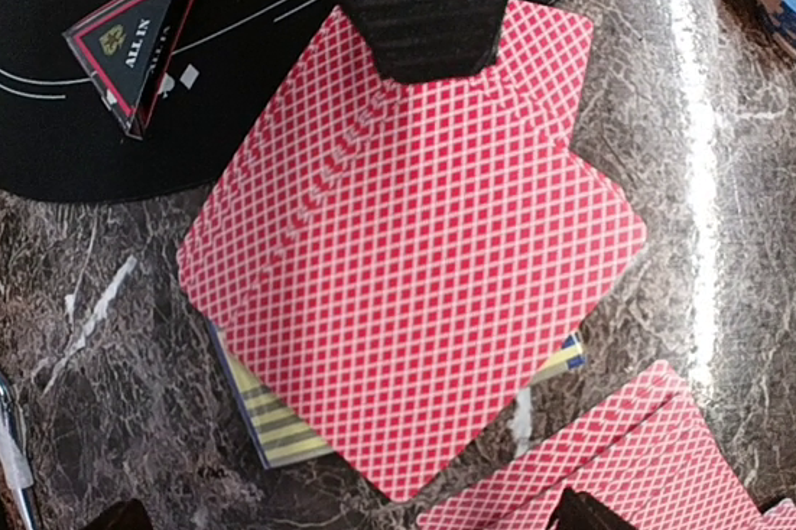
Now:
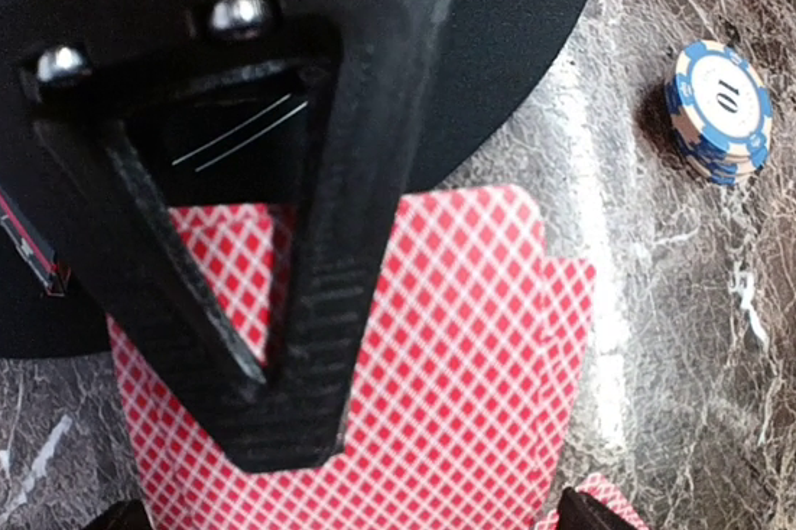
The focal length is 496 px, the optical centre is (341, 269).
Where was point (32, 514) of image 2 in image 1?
[88, 358]
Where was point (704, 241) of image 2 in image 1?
[792, 124]
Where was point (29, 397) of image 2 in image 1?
[100, 240]
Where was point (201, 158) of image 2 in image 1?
[278, 10]
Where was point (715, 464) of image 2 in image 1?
[795, 381]
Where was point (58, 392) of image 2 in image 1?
[127, 233]
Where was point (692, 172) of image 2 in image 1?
[779, 51]
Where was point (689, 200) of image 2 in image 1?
[776, 78]
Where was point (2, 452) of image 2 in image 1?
[68, 297]
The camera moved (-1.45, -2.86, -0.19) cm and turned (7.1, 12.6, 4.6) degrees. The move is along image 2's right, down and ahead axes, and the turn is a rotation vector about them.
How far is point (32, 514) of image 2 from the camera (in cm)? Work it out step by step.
In image 1: (88, 358)
Lens distortion: too large to triangulate
Depth ≈ 14.8 cm
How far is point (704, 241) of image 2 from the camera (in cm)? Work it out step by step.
In image 1: (792, 124)
Lens distortion: too large to triangulate
Depth ≈ 13.1 cm
